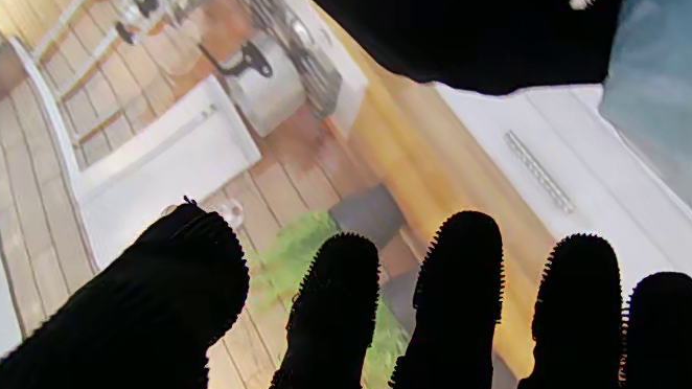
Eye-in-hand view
What's farther from the viewpoint: pixel (398, 12) or pixel (104, 188)? Answer in a sentence. From the camera's viewpoint, the farther of pixel (398, 12) and pixel (104, 188) is pixel (104, 188).
How far off is pixel (66, 104) from whoever took this picture? Answer in a sentence. From the viewpoint of this photo, pixel (66, 104) is 635 millimetres away.
Could you check if pixel (82, 208) is closer to the camera than 1000 millimetres? (yes/no) yes
how much further is pixel (158, 123) than pixel (540, 146) from the cam
Answer in a sentence. Relative to pixel (540, 146), pixel (158, 123) is further back by 163 millimetres.
